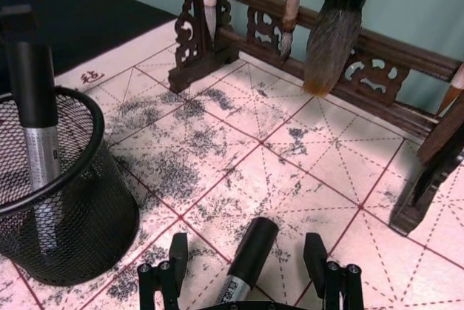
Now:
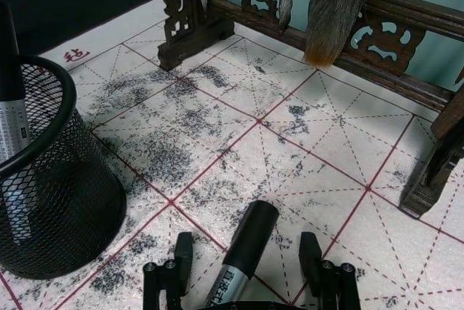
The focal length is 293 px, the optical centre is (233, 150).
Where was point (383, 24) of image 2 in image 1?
[373, 60]
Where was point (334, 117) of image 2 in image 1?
[330, 140]
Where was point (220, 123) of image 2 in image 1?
[225, 144]
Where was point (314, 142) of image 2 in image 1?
[311, 163]
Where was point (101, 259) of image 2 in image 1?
[117, 269]
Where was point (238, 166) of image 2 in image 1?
[242, 184]
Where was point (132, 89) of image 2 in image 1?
[144, 110]
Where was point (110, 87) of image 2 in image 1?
[123, 107]
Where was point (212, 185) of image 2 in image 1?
[217, 201]
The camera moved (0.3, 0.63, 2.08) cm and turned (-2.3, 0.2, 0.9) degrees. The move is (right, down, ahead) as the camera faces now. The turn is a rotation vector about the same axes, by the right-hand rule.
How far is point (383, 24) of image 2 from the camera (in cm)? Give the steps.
Match in image 1: (373, 60)
Lens distortion: small
With the camera's turn undone = (373, 60) rotated by (2.3, -0.2, -0.9) degrees = (372, 45)
Shift in y = 45 - 24 = 21 px
Pixels from centre = 45 - 150 = -105 px
Depth = (focal length · move down - pixels from centre · move ahead) / shift = (293 · 0.63 - (-105) · 2.08) / 21 = (184.59 - (-218.4)) / 21 = 402.99 / 21 = 19.2 cm
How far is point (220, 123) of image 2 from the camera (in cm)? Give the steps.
Match in image 1: (225, 144)
Lens distortion: small
With the camera's turn undone = (225, 144) rotated by (2.3, -0.2, -0.9) degrees = (224, 132)
Shift in y = 132 - 123 = 9 px, too small to triangulate
Depth by eye ≈ 25.0 cm
